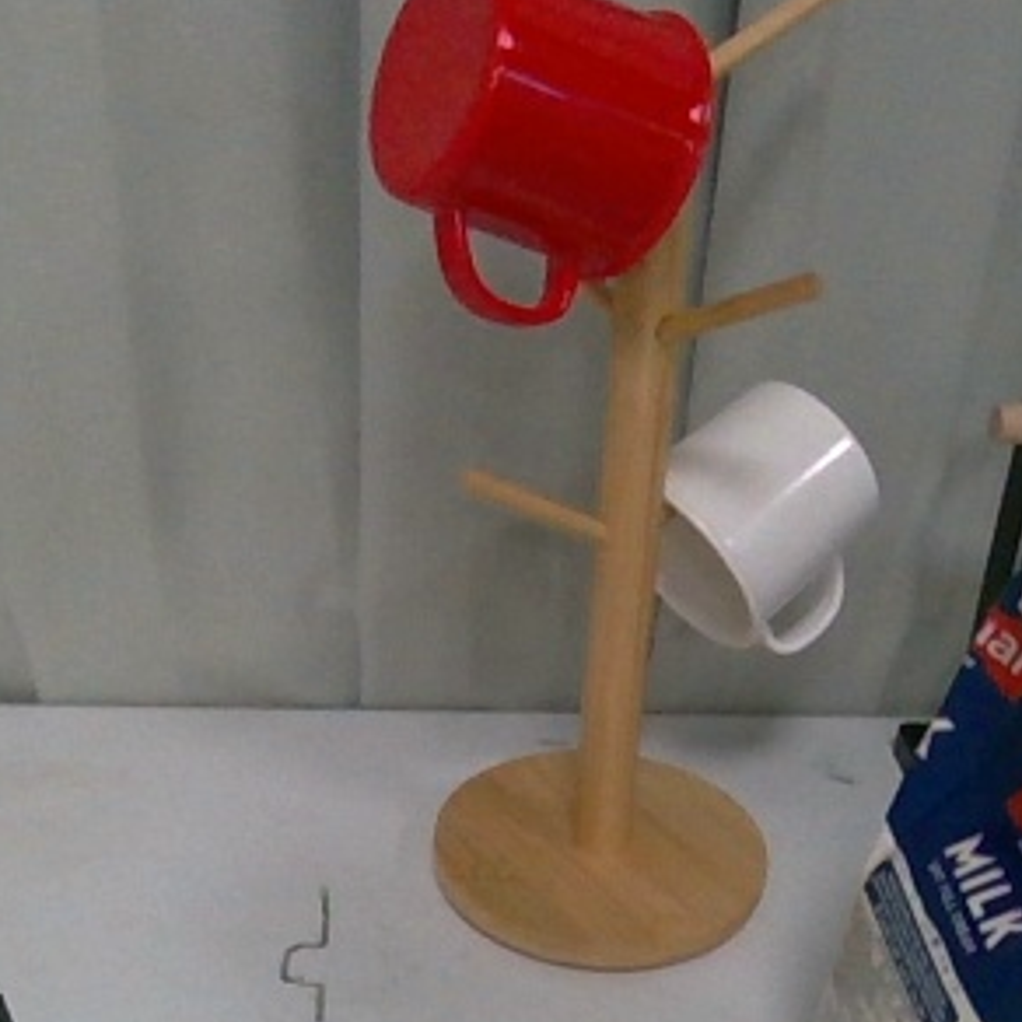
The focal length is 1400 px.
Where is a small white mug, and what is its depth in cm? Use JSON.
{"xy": [768, 488], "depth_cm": 45.4}
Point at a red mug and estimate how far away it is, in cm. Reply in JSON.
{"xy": [544, 110], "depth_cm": 34.2}
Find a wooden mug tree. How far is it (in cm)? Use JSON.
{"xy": [596, 855], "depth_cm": 51.6}
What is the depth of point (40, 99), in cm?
45.3
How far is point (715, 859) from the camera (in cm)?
51.9
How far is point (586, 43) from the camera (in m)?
0.34
